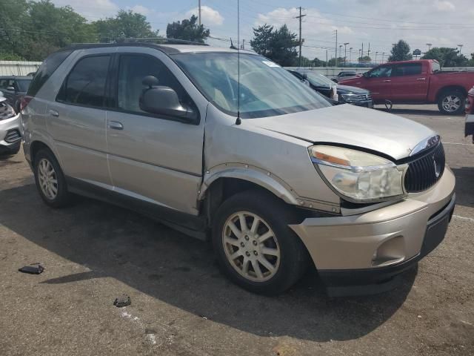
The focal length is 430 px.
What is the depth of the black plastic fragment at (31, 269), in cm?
373.0
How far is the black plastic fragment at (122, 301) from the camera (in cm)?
320.5
